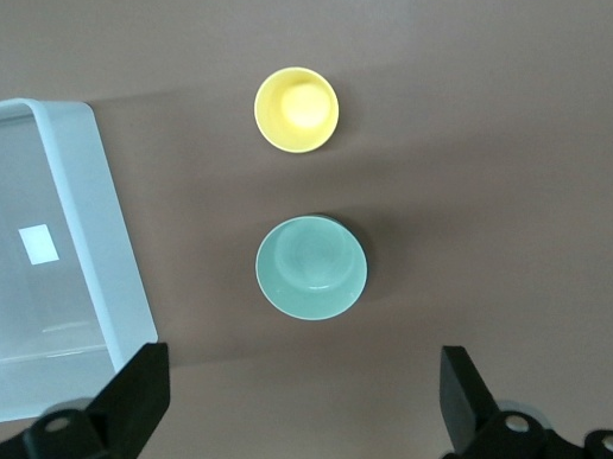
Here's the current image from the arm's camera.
The pale green bowl has a width of 4.7 inches.
The camera depth at the small white label is 21.4 inches.
